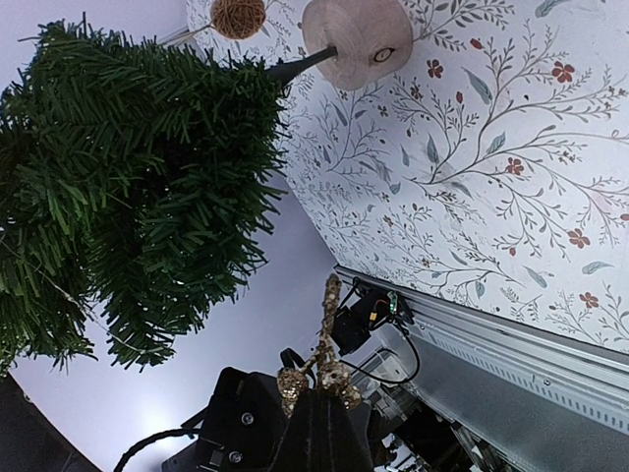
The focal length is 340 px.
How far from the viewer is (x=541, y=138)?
18.2 centimetres

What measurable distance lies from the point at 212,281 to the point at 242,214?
0.115ft

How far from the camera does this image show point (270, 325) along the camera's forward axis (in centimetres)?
82.6

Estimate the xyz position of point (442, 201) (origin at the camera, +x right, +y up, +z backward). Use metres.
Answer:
(0.128, 0.034, -0.323)

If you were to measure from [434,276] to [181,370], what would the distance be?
0.661 meters

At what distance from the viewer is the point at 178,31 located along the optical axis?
692 millimetres

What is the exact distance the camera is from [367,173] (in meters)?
0.424

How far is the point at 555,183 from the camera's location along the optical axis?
19.1cm

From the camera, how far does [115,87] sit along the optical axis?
13.5cm

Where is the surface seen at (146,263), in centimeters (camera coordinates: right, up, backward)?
(-7.7, -1.3, -13.9)

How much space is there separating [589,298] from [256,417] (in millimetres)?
266

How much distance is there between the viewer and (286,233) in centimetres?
82.9

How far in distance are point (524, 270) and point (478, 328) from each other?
174mm

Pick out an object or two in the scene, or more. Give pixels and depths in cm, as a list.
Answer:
- small wicker ball [238,17]: 26.6 cm
- gold glitter ornament [325,366]: 9.1 cm

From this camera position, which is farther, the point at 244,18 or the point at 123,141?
the point at 244,18

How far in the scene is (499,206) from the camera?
0.256 m

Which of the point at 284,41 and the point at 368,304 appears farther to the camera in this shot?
the point at 368,304
